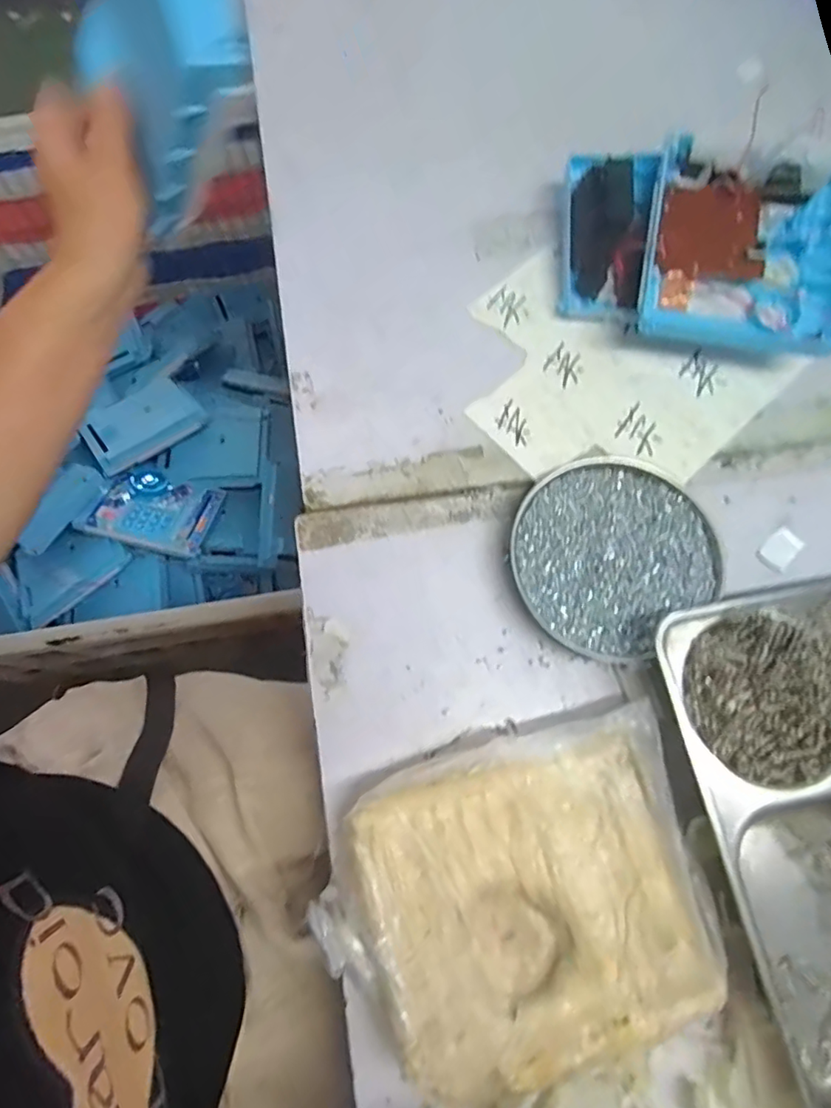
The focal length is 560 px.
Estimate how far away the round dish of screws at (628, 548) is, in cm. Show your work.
Edges: (508, 559), (722, 559)
Physical span ≈ 14.5 cm
Span in the image = 722 - 508 = 214 px
Depth = focal length × physical span / span in the image = 560 × 14.5 / 214 = 37.9 cm
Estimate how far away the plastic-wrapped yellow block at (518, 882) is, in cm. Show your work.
Edges: (332, 967), (688, 858)
Physical span ≈ 21.1 cm
Span in the image = √((688 - 332)² + (967 - 858)²) = 372 px
Depth = focal length × physical span / span in the image = 560 × 21.1 / 372 = 31.8 cm
